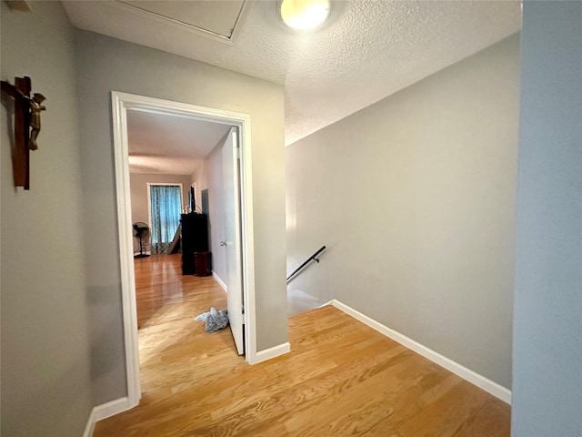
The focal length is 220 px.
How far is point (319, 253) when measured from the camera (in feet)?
10.4

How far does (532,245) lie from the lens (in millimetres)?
535

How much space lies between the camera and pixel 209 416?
1348 mm

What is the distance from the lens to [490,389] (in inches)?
58.8

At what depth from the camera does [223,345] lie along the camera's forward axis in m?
2.06

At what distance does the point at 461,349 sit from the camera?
5.41 ft

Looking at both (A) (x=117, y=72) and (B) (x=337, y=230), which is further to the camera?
(B) (x=337, y=230)

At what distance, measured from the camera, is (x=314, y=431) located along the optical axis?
1.25 m

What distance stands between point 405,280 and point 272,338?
1325 millimetres

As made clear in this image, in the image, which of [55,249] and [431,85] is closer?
[55,249]

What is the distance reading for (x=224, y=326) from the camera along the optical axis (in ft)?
7.92

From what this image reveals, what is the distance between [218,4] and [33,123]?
1.00 meters

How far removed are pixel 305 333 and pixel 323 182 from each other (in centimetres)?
191

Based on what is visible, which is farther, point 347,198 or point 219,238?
point 219,238

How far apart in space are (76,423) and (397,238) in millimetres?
2472

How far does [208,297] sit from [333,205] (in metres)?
2.30

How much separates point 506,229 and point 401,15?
1452mm

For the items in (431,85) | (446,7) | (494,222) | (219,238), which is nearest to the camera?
(446,7)

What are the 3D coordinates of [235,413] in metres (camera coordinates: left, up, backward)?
(0.35, -1.23, -1.36)

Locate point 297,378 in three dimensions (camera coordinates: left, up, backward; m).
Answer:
(-0.05, -1.21, -1.64)

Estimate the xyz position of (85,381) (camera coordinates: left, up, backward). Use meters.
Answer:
(1.15, -0.91, -1.21)

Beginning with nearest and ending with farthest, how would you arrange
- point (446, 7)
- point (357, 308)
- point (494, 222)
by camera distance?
point (446, 7) < point (494, 222) < point (357, 308)

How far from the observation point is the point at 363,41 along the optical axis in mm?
1385
